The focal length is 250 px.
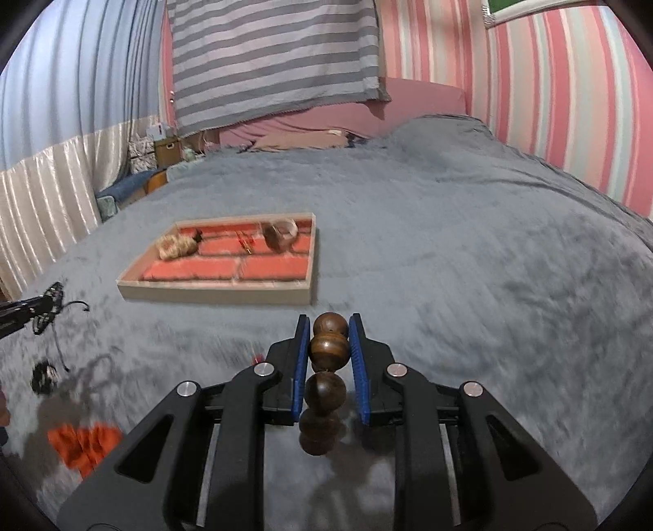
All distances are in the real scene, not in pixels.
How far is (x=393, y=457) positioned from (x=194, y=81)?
2.41m

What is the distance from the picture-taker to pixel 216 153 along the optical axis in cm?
159.5

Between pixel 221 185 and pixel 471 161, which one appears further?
pixel 221 185

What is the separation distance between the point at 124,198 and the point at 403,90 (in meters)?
2.25

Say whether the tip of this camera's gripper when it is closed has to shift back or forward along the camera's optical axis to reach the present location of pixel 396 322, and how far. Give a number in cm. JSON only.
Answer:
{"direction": "forward", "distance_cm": 16.2}

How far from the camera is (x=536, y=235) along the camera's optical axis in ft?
1.10

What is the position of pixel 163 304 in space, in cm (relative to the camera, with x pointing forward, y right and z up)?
(32.3, -24.7, -6.7)

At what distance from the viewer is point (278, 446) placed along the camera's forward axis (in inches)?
6.87

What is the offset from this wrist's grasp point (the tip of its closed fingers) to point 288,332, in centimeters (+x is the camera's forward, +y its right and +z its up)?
(16.0, -4.6, -4.9)

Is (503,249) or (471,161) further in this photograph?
(471,161)

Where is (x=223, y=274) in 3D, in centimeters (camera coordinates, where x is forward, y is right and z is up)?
(39.1, -16.9, -2.3)

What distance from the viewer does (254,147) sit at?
5.066 feet

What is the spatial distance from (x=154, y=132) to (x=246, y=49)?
1.11m

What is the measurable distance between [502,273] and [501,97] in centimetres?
151.7

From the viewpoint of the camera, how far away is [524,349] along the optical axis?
0.22 meters

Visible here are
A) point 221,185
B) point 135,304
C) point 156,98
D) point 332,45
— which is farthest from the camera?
point 156,98

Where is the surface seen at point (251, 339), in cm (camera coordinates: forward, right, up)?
(27.8, -8.8, -9.2)

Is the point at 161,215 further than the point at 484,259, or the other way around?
the point at 161,215

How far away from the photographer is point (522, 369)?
0.20 metres

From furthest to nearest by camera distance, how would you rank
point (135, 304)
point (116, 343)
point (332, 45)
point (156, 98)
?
point (156, 98) → point (332, 45) → point (135, 304) → point (116, 343)

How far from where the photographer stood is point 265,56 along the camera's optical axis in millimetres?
1402

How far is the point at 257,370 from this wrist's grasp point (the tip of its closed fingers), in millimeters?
60

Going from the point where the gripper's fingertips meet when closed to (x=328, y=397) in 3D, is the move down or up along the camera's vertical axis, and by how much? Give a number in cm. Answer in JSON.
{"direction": "down", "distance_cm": 2.2}

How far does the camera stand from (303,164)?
107.9 cm

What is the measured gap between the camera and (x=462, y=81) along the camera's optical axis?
4.792 feet

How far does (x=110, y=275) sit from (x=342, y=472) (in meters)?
0.55

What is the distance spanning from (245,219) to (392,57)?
1.92m
